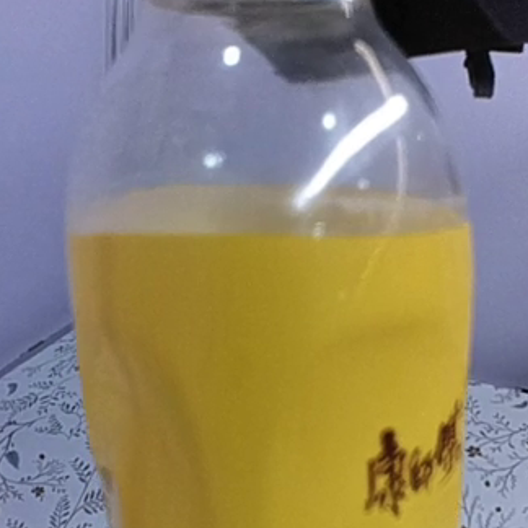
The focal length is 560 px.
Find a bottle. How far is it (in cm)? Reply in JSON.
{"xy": [271, 235], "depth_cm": 4.0}
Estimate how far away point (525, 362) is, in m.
0.737
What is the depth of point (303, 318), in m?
0.040
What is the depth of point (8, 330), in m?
0.684
